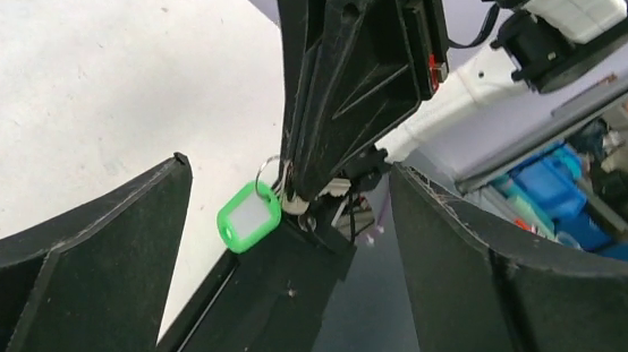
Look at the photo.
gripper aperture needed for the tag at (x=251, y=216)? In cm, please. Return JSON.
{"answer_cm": 2.1}
